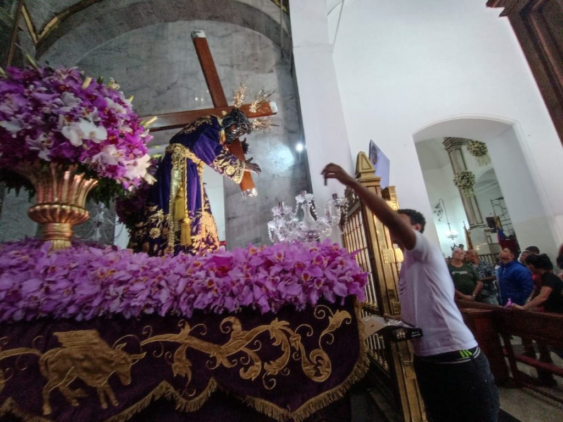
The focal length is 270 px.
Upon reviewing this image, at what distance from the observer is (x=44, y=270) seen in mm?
891

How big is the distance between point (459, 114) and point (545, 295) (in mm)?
2566

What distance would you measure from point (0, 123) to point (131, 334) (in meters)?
1.00

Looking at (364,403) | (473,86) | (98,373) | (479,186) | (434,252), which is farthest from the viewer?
(479,186)

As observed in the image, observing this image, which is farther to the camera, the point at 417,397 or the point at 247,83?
the point at 247,83

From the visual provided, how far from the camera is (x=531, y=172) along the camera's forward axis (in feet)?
12.3

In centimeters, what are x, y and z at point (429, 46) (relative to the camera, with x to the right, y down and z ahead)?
(232, -258, 416)

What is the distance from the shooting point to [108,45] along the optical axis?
4617mm

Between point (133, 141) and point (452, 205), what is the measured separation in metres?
14.8

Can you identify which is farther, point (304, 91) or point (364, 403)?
point (304, 91)

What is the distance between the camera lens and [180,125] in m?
2.96

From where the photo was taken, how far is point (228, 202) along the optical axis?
3.89 m

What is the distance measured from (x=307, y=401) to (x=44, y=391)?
810mm

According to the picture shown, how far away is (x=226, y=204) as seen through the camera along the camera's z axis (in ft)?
12.8

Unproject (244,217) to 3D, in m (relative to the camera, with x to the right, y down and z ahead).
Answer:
(-0.53, 0.09, 3.77)

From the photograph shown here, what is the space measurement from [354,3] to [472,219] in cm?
1057

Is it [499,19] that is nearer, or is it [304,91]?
[304,91]

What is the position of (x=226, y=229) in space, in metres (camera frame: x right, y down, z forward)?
(-0.77, 0.26, 3.76)

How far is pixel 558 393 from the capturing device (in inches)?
86.0

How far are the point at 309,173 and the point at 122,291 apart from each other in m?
2.71

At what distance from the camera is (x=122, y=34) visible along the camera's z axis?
4676mm

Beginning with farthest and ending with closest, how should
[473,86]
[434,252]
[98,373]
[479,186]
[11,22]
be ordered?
[479,186], [473,86], [11,22], [434,252], [98,373]

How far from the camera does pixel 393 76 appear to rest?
4.01m
